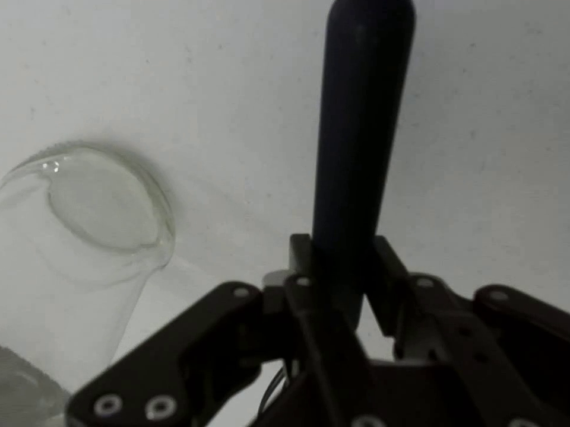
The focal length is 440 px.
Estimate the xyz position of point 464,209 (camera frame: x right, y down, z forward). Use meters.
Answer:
(0.082, -0.002, 0.206)

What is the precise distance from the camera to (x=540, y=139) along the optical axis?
0.18 m

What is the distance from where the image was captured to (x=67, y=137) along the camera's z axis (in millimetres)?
216

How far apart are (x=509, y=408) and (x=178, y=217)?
19.2cm

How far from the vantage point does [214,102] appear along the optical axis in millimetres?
191

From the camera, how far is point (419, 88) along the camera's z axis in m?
0.17

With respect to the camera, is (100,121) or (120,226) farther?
(120,226)

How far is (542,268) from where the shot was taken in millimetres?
220

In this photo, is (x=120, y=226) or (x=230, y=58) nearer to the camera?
(x=230, y=58)

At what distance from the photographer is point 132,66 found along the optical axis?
187 millimetres

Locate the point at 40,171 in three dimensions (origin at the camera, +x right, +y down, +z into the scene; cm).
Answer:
(-13.2, -2.3, 22.9)

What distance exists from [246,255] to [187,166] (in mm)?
64

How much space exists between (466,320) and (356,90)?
64 mm

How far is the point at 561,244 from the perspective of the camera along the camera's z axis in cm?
20.9

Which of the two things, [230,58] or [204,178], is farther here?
[204,178]

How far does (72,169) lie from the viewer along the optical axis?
0.22m

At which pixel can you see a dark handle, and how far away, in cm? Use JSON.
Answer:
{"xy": [361, 119], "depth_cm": 12.3}

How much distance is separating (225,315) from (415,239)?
0.459 feet
